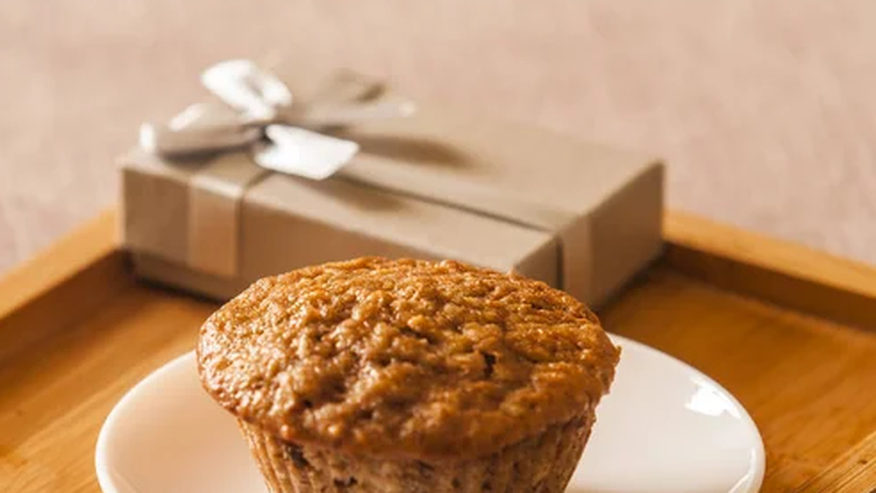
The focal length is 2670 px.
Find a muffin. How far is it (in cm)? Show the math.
Location: (408, 401)
Opposite edges: (202, 379), (593, 422)
Span in pixels = √((593 - 202)² + (422 - 379)²) = 393 px
Real span ≈ 7.3 cm
Distance = focal length · real span / span in pixels = 2670 · 7.3 / 393 = 49.6 cm
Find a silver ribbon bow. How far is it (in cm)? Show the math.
Location: (271, 121)
Opposite edges: (143, 125), (413, 111)
Span in pixels = √((413 - 143)² + (125 - 111)²) = 270 px
Real span ≈ 6.5 cm
Distance = focal length · real span / span in pixels = 2670 · 6.5 / 270 = 64.3 cm
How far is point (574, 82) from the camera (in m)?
0.79
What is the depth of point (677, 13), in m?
0.85
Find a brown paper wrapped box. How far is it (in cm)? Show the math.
Location: (403, 205)
Opposite edges: (120, 216), (659, 200)
Span in pixels = √((659 - 120)² + (216 - 200)²) = 539 px
Real span ≈ 12.4 cm
Distance = focal length · real span / span in pixels = 2670 · 12.4 / 539 = 61.4 cm
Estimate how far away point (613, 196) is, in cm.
60.8
